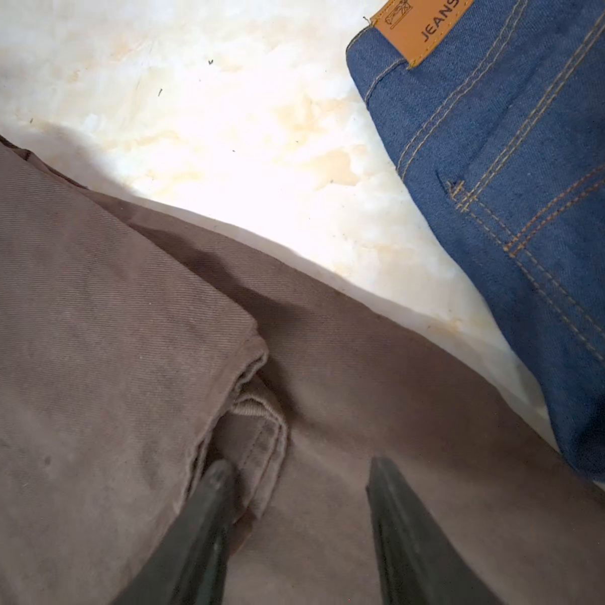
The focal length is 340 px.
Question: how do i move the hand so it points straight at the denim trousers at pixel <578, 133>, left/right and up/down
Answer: Slide 4.5 inches to the right and 3.3 inches up.

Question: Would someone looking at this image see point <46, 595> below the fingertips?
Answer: Yes.

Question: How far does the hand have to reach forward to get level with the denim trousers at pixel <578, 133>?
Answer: 3.5 inches from the fingertips.

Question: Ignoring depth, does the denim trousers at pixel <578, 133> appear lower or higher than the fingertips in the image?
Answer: In the image, the denim trousers at pixel <578, 133> appears higher than the fingertips.

